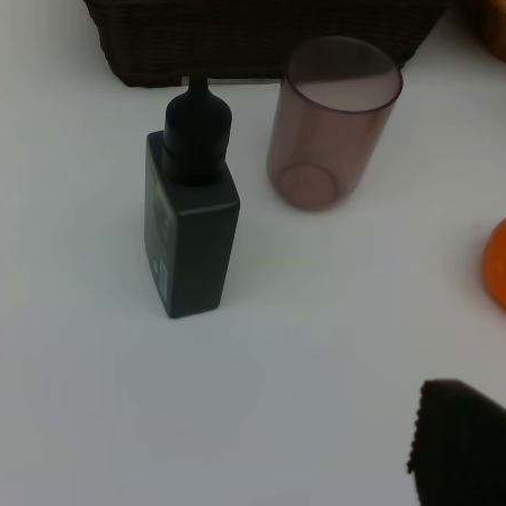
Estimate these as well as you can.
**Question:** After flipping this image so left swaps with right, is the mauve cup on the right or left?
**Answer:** Left

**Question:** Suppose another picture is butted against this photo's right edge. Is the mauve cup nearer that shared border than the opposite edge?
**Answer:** Yes

